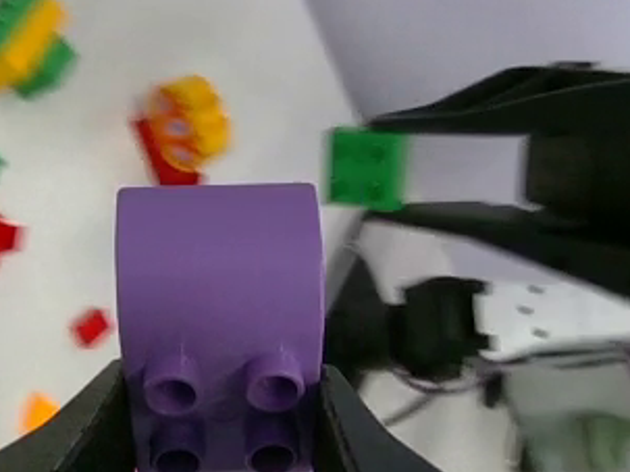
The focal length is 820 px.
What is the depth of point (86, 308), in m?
0.519
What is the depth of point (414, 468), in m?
0.095
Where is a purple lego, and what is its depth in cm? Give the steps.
Location: (221, 265)
Opposite edges: (122, 336), (322, 330)
Size in the image = √((322 - 122)² + (336 - 330)²) = 200 px
True size ≈ 3.1 cm
Distance = focal length × true size / size in the image = 820 × 3.1 / 200 = 12.7 cm
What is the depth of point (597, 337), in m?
0.636
